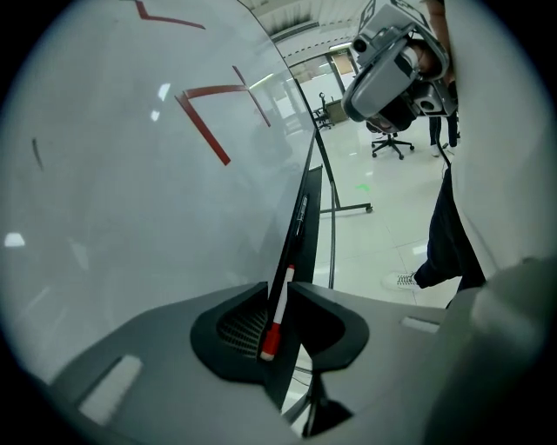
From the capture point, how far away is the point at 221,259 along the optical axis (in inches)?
4.01

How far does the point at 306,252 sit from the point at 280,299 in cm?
7.3

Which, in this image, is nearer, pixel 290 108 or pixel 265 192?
pixel 265 192

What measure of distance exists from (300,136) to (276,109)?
0.151m

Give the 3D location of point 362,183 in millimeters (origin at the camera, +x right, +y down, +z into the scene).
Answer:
(956, -423, 1333)

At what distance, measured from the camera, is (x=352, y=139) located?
2.234 m

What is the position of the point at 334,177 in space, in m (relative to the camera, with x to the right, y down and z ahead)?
(0.743, -0.578, 1.642)

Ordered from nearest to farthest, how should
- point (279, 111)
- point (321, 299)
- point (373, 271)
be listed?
point (321, 299) → point (279, 111) → point (373, 271)

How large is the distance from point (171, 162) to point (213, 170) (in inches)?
1.48

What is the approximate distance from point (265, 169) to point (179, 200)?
12.6 centimetres

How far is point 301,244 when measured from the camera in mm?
195

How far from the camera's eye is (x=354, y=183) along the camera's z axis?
1395 millimetres

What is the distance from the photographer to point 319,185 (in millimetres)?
277

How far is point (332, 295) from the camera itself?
75 mm

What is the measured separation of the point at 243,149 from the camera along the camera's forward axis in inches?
5.54

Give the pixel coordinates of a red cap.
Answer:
(272, 339)

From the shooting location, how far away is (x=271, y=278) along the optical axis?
157mm
